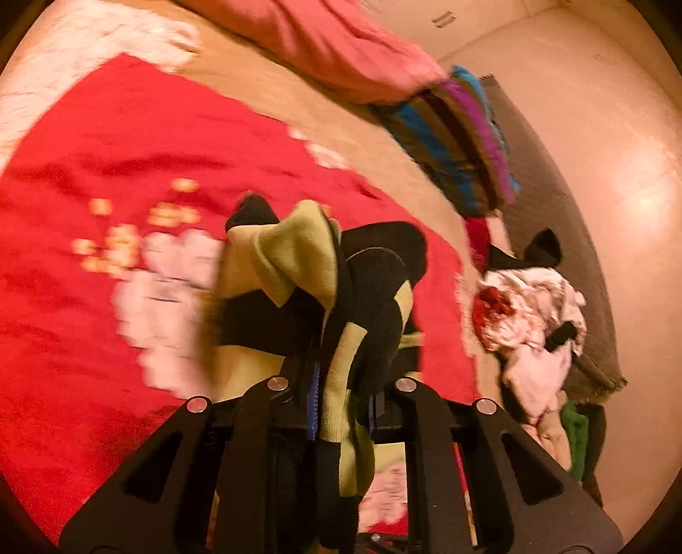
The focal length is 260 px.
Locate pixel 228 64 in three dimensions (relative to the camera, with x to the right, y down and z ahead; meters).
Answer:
(-0.198, -0.365, 0.320)

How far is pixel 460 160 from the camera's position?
75.4 cm

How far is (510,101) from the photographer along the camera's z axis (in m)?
1.355

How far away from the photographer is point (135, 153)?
17.0cm

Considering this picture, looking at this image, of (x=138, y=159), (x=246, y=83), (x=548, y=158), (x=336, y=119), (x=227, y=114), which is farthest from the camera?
(x=548, y=158)

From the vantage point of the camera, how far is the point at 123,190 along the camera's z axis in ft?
0.535

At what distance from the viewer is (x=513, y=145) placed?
124.8 centimetres

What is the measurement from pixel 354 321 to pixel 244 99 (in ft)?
1.325

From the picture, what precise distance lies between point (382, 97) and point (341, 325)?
0.713 metres

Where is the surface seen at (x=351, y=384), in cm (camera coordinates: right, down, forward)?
(0.3, 3.8, 8.4)

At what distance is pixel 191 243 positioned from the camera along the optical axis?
20.9 centimetres

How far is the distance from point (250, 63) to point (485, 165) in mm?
786

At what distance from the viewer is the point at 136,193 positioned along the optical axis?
173 millimetres

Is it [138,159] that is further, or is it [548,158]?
[548,158]

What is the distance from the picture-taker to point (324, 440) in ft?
0.249

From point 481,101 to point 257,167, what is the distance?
2.498ft

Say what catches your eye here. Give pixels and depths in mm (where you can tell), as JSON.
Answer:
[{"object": "striped cushion", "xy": [460, 137], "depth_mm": 685}, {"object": "grey mat", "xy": [554, 204], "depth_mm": 1052}, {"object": "pink pillow", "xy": [324, 43]}, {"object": "red bedspread", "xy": [86, 170]}]

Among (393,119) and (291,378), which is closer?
(291,378)
